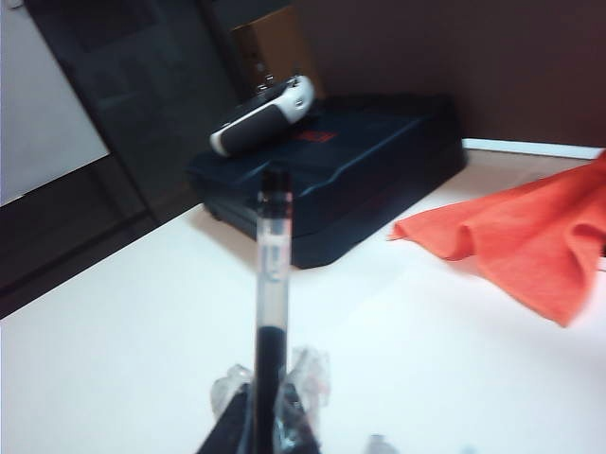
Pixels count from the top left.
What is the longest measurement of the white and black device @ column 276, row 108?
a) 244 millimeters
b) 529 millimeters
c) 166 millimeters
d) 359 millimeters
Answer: c)
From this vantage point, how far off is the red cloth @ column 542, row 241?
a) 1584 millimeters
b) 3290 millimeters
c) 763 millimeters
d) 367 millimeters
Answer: d)
